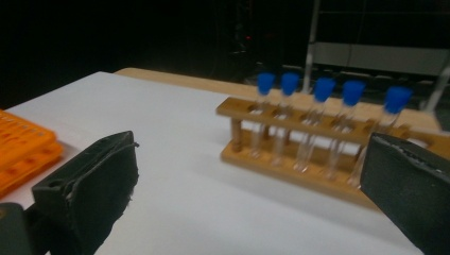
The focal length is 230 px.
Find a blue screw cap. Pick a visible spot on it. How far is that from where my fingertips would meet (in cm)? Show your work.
Where the fingertips would meet: pixel (242, 140), depth: about 11.2 cm
Blue screw cap: pixel (353, 86), depth: about 20.7 cm
Forward = object depth - fingertip depth = 20.7 - 11.2 = 9.5 cm
Right of the fingertips: about 10.8 cm
Down from the fingertips: about -4.3 cm
Straight-line distance = sqrt(forward^2 + right^2 + down^2) = sqrt(9.5^2 + 10.8^2 + (-4.3)^2) = 15.0 cm
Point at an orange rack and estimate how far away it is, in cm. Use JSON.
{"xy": [30, 148], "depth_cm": 30.2}
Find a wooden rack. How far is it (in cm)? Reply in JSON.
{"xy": [235, 108], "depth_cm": 26.9}
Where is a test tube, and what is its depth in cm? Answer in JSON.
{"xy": [325, 83], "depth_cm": 21.7}
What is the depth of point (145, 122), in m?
0.424
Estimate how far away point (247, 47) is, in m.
2.051
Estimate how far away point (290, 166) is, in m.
0.284
